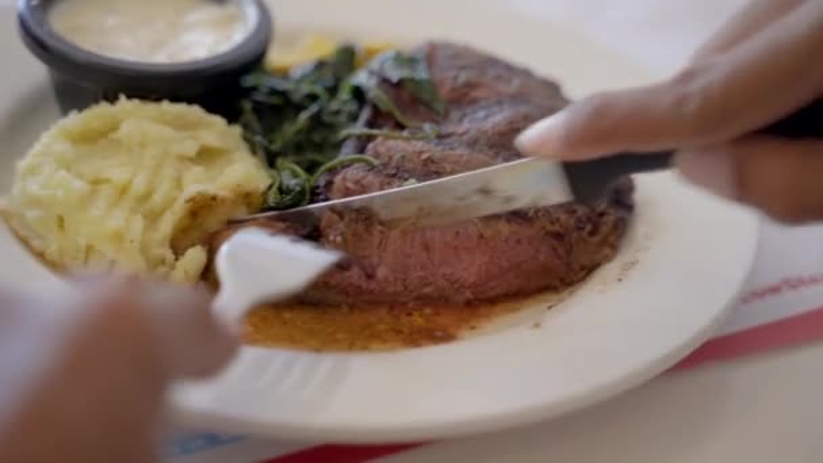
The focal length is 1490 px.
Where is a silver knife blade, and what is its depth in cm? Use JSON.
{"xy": [454, 196], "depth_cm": 47.1}
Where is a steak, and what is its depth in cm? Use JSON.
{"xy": [471, 243], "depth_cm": 49.6}
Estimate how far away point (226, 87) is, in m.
0.54
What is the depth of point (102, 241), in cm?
48.1
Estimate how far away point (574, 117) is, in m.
0.41
